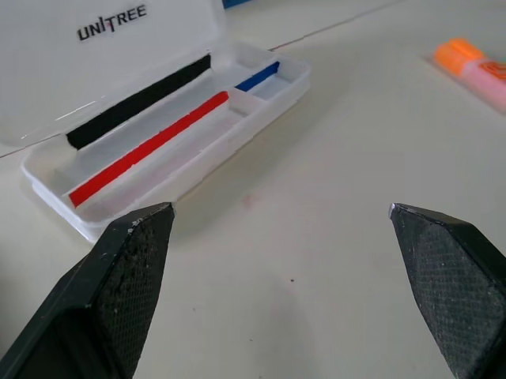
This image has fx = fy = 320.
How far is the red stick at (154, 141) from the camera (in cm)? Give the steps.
Real span ≈ 13.1 cm
Endpoints: (72, 200), (226, 91)
Apparent span = √((226 - 72)² + (200 - 91)²) = 189 px
Distance = focal length × real span / apparent span = 320 × 13.1 / 189 = 22.2 cm
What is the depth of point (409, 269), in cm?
9.1
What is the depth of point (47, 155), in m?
0.207
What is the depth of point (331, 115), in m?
0.234
